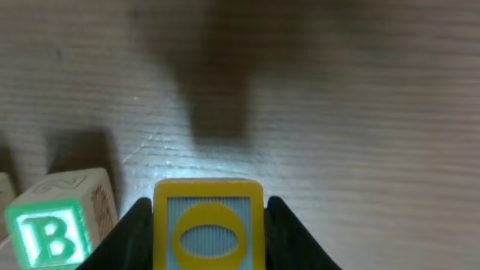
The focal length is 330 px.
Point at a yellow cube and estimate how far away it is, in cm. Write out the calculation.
Location: (210, 234)
Edge pixels: (154, 231), (263, 231)
Size in pixels = 263 - 154 = 109 px
Physical size ~ 2.8 cm
Depth = focal length * physical size / size in pixels = 330 * 2.8 / 109 = 8.5 cm
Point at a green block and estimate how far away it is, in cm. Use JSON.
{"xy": [49, 232], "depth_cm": 12.4}
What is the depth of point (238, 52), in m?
0.14
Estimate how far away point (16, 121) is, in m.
0.15
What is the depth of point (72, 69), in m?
0.14
